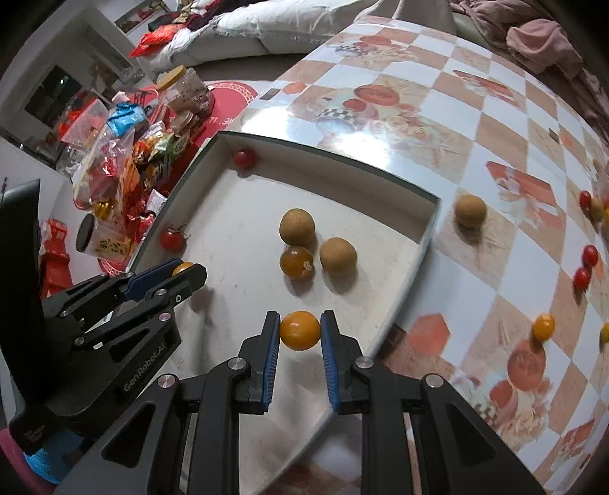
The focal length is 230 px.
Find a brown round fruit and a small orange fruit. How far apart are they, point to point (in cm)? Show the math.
Brown round fruit: at (297, 227), depth ~ 15.8 cm
Small orange fruit: at (299, 329), depth ~ 11.1 cm
Offset across the image ~ 5.5 cm
Depth offset = 15.8 - 11.1 = 4.7 cm
Distance = sqrt(offset across the image**2 + depth offset**2) = sqrt(5.5**2 + 4.7**2) = 7.2 cm
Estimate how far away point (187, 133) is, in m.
0.44
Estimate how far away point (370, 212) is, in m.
0.17
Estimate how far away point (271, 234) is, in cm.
18.7
